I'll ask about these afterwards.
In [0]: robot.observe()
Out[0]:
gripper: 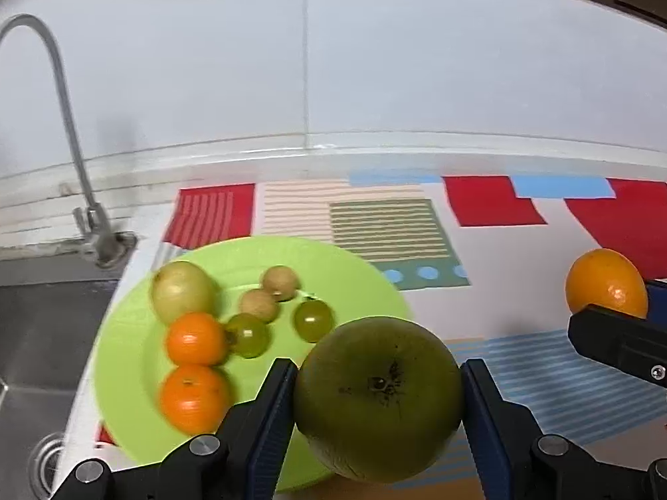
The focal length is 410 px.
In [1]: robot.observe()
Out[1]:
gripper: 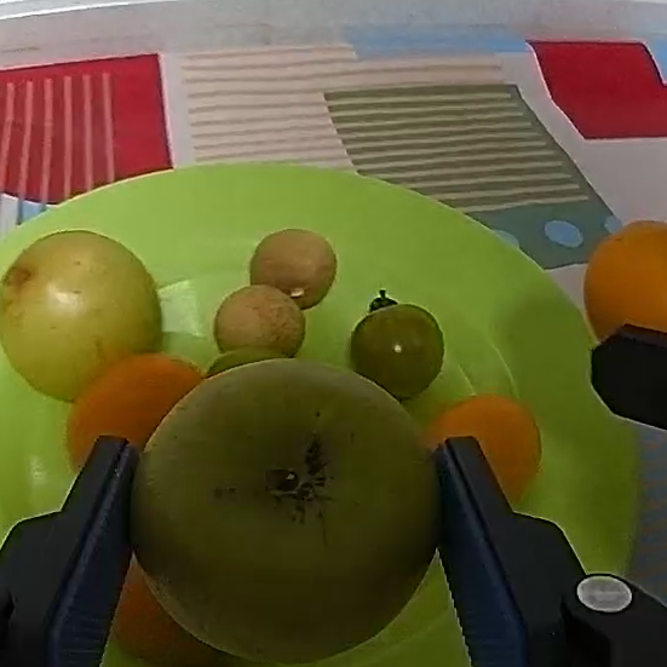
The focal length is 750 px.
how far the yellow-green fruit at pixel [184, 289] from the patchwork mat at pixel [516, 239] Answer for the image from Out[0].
12.3 inches

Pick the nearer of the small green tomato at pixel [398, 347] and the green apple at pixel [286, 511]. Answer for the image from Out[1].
the green apple

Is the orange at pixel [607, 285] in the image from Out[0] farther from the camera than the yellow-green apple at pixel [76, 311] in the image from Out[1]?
no

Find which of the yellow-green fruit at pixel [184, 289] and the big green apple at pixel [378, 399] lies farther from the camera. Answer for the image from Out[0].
the yellow-green fruit

